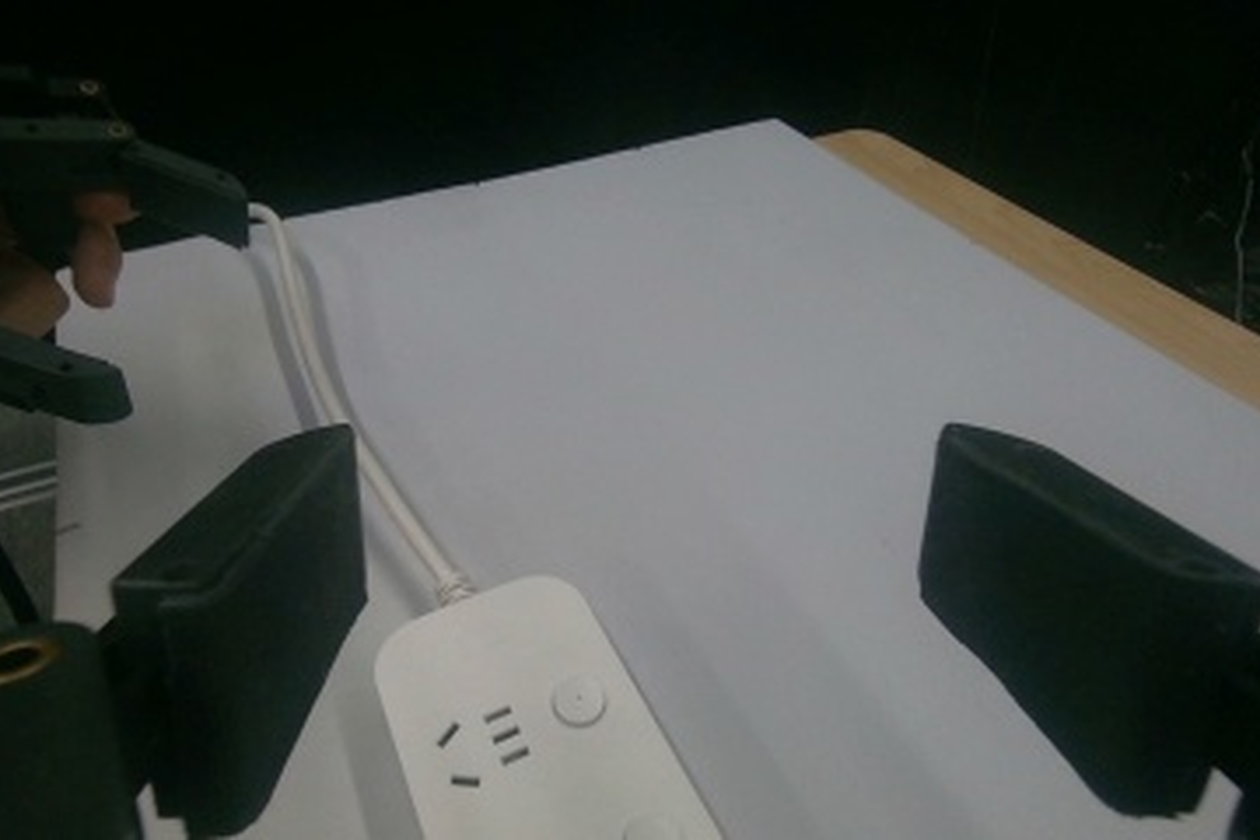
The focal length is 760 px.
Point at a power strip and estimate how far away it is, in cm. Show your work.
Position in the image: (533, 750)
Edges: (406, 779), (642, 701)
Span in the image = sqrt((642 - 406)^2 + (779 - 701)^2) = 249 px
Actual span: about 6.7 cm
Depth = focal length * actual span / span in the image = 760 * 6.7 / 249 = 20.4 cm
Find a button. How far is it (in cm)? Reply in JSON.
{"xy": [582, 691], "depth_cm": 21.6}
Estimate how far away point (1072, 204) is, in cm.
168.8
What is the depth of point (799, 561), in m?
0.29
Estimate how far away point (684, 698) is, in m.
0.25
